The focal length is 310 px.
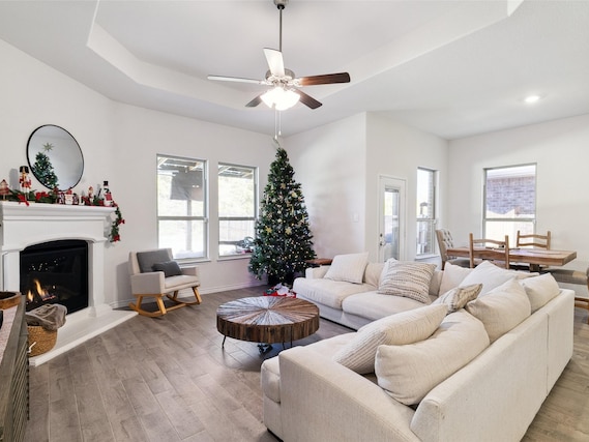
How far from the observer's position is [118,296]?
452 cm

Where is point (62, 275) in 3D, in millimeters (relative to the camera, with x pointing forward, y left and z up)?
(3714, 2768, -653)

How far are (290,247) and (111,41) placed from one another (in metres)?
3.53

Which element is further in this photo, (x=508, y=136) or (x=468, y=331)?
(x=508, y=136)

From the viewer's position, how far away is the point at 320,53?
12.1ft

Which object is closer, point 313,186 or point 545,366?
point 545,366

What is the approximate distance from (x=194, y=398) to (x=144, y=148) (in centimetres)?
378

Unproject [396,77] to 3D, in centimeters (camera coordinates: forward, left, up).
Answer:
(367, -120, 168)

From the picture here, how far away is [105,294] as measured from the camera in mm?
4333

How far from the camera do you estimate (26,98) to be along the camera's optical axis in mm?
3219

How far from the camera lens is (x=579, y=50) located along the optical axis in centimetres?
311

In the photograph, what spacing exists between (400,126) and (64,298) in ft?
18.3

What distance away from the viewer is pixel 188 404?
87.5 inches

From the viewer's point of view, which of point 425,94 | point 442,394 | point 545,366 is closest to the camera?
point 442,394

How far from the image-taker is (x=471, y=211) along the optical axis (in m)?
6.36

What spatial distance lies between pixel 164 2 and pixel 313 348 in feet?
10.3

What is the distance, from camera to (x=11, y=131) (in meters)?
3.07

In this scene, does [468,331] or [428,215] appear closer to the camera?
[468,331]

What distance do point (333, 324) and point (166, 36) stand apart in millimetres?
3714

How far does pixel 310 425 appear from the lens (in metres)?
1.50

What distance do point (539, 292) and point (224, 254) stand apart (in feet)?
15.1

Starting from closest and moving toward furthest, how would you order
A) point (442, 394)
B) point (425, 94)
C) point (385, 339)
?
point (442, 394) < point (385, 339) < point (425, 94)

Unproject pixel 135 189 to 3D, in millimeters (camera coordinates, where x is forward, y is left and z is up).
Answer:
(4682, 2395, 467)
